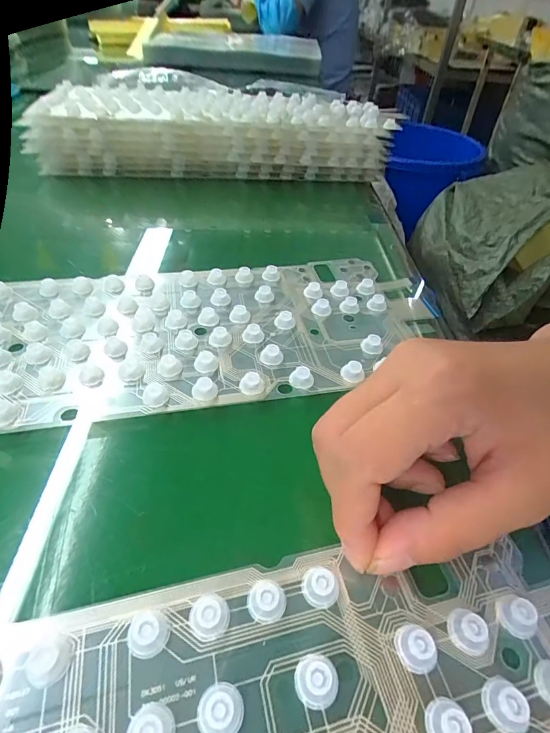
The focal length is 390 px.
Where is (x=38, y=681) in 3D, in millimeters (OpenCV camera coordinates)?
(-68, 90, 111)

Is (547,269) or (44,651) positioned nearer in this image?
(44,651)

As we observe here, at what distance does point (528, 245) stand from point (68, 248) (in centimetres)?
78.8

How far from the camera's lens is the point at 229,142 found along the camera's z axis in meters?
0.380

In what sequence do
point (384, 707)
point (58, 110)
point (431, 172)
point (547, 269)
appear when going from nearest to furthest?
point (384, 707), point (58, 110), point (547, 269), point (431, 172)

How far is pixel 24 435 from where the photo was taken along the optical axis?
17.0 cm

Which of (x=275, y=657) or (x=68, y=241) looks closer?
(x=275, y=657)

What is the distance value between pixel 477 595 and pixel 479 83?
179.0 centimetres

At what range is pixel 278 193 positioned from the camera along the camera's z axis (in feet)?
1.381

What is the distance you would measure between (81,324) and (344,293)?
0.167 meters

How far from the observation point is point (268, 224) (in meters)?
0.441

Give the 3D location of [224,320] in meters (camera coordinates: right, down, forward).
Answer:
(-0.031, -0.028, 0.237)

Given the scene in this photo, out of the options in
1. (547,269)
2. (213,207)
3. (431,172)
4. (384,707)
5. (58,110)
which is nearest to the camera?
(384,707)

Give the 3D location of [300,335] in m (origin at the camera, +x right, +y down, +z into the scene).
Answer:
(0.015, -0.019, 0.232)

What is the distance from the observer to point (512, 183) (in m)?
0.840

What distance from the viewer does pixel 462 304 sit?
2.669 feet

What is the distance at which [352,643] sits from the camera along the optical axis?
0.122 m

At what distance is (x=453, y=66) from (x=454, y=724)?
1.762 metres

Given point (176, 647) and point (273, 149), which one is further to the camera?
point (273, 149)

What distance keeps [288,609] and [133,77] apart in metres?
0.629

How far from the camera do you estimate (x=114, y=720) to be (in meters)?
0.106

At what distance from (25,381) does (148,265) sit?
315mm

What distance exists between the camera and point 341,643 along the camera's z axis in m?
0.122
